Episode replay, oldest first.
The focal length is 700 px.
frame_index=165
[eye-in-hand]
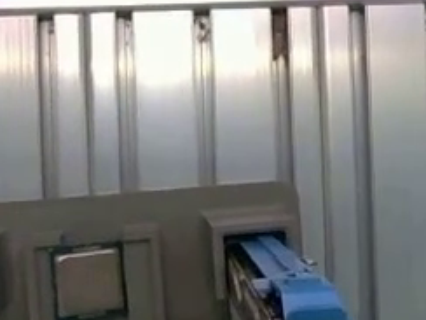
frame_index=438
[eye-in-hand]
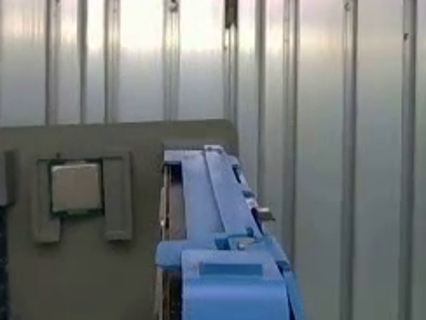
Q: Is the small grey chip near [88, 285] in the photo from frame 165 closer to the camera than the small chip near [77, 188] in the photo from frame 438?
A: yes
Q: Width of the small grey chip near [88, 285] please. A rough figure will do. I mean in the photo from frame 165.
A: 3 cm
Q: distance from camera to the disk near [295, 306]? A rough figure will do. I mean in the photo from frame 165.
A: 19 cm
